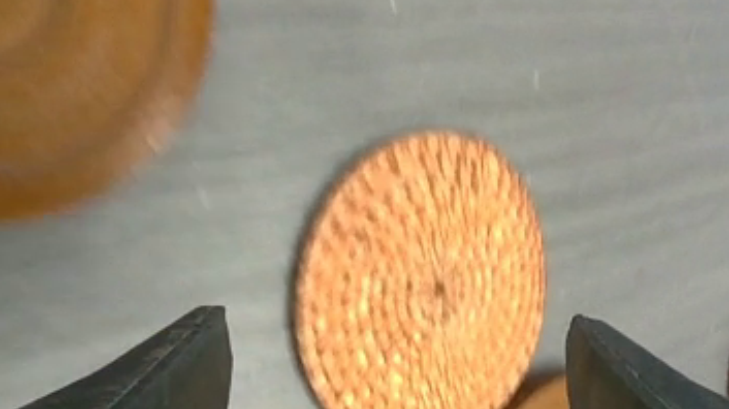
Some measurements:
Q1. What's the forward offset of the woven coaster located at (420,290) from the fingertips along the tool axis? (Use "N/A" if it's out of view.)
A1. 7.3 cm.

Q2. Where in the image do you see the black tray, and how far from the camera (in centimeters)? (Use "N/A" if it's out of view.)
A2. N/A

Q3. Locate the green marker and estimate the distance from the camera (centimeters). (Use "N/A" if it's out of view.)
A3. N/A

